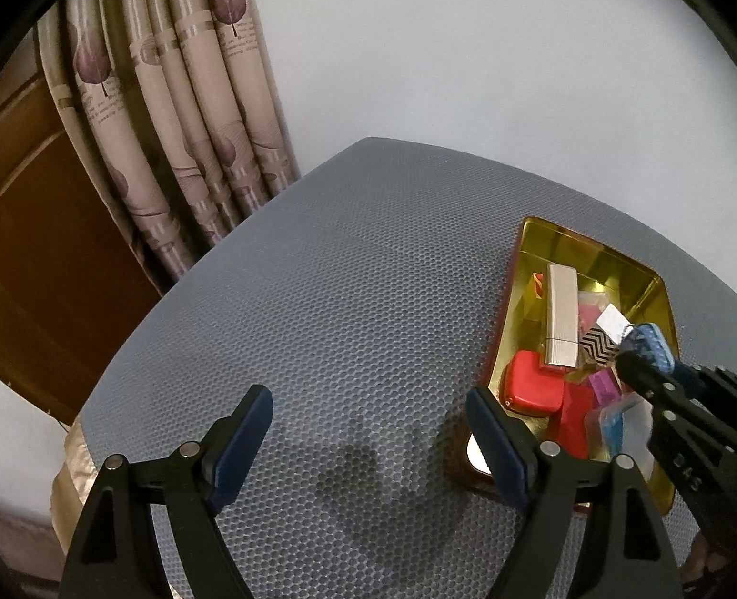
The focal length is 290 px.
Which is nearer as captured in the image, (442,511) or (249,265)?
(442,511)

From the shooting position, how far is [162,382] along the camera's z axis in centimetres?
20.9

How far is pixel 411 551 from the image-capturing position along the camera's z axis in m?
0.118

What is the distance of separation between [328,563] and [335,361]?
0.142 metres

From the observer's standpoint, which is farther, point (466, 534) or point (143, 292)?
point (143, 292)

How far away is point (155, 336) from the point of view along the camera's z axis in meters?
0.246

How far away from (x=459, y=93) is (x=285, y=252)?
340mm

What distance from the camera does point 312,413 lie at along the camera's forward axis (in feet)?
0.603

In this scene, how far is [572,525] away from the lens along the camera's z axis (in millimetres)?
105

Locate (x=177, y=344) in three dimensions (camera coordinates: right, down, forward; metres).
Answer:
(-0.183, 0.040, 0.236)

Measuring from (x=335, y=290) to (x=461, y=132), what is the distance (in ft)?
1.095

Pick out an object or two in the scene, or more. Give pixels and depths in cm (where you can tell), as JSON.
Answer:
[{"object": "brown wooden panel", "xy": [33, 253]}, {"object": "grey honeycomb-textured table", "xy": [352, 282], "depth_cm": 25.7}, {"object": "patterned curtain", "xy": [180, 129], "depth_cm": 44.7}]

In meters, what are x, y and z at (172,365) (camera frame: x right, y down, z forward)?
(-0.182, 0.058, 0.221)

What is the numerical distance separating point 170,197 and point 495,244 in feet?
2.238

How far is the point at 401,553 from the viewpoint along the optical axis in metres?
0.118

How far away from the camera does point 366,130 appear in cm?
49.6

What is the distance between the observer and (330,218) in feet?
1.074

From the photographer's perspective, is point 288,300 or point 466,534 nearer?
point 466,534
